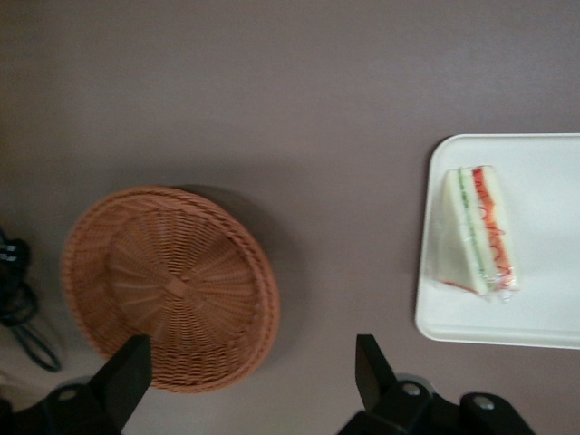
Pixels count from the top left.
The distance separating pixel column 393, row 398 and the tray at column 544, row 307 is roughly 17.7 in.
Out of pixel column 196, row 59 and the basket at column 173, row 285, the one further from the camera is the basket at column 173, row 285.
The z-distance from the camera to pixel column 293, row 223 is 17.9 in.
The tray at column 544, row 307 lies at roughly 17.3 in from the camera.
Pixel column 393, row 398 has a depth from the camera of 3.9 in.
